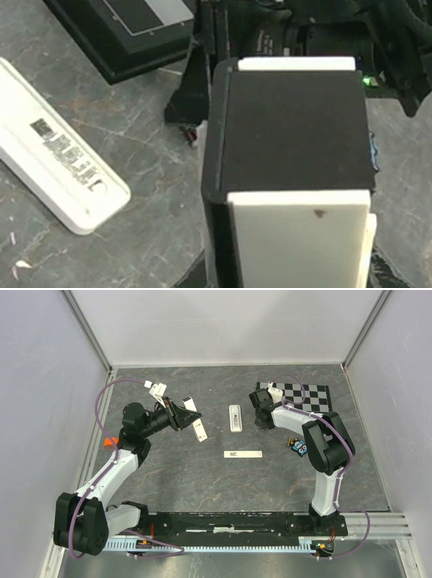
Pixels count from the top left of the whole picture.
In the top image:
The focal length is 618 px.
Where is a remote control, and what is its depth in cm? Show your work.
Location: (36, 146)
Edges: (7, 166), (59, 116)
Span in pixels = sqrt((59 - 7)^2 + (166 - 116)^2) = 72 px
Real span: about 4.4 cm
Depth = focal length * real span / span in pixels = 618 * 4.4 / 72 = 37.8 cm
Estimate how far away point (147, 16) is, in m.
0.48
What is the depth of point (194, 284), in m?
0.11
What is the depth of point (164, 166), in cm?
45.9
